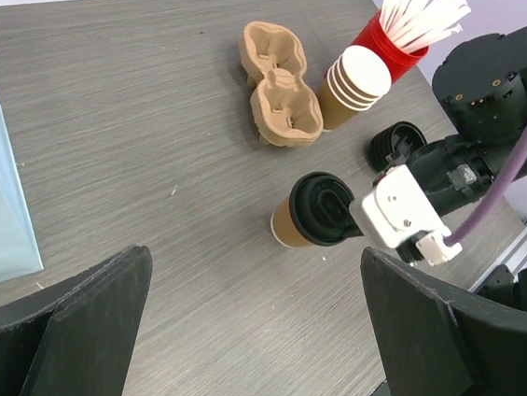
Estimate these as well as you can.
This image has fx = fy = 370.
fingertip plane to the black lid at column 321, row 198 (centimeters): 19.4
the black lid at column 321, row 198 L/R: right
